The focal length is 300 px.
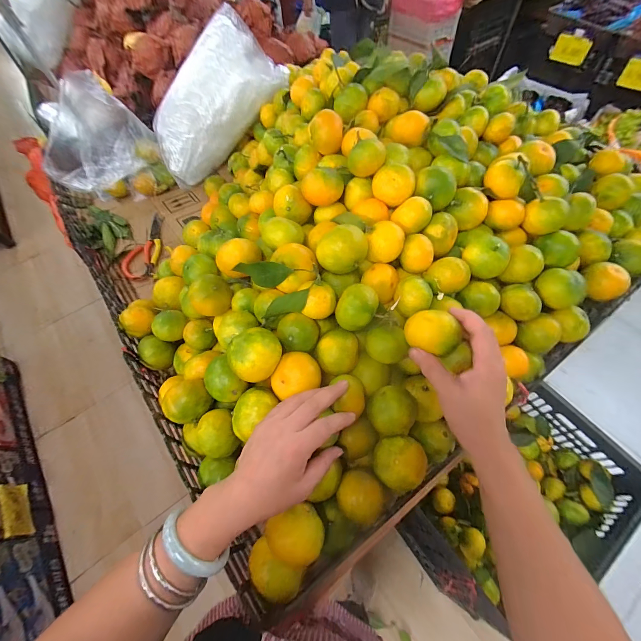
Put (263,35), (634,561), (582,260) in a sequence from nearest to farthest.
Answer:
(582,260)
(263,35)
(634,561)

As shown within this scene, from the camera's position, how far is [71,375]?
4.794ft

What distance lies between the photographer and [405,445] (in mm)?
331

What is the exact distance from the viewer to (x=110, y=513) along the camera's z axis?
4.231 feet

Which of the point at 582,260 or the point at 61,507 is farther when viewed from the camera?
the point at 61,507

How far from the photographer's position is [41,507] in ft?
4.013

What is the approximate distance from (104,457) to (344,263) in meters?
1.567

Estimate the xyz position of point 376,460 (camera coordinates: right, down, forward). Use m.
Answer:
(0.062, 0.155, 0.336)

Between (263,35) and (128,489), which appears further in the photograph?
(128,489)

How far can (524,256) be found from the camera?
39.2 cm

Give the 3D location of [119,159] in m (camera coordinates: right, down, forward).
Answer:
(-0.461, -0.369, 0.697)

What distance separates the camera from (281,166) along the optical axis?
20.17 inches

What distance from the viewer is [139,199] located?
77.5 centimetres

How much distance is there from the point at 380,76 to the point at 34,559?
1.768 m

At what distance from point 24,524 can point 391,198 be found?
1655mm

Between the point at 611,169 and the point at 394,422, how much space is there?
2.121 feet

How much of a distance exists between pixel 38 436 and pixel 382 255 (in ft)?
5.843

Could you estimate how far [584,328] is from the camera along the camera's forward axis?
40.7 centimetres

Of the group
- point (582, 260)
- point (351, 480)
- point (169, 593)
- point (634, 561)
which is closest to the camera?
point (169, 593)

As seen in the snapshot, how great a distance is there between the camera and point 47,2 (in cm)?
115.6

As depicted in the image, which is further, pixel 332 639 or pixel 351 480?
pixel 332 639

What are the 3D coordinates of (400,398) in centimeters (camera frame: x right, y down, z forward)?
(9.0, 8.8, 34.0)

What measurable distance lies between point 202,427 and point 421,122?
51.5 centimetres
